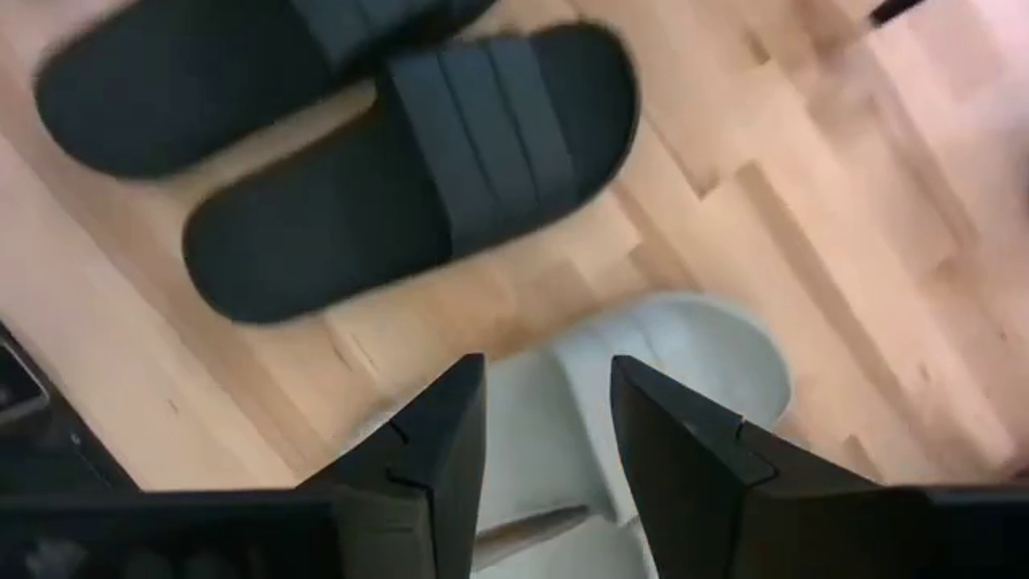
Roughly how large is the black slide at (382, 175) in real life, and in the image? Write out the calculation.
Real span ≈ 25.9 cm
Edges: (184, 246), (635, 85)
Span in pixels = sqrt((635 - 184)^2 + (246 - 85)^2) = 479 px
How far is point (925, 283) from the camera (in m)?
0.34
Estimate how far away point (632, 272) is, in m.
0.32
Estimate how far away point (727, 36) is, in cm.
31.9
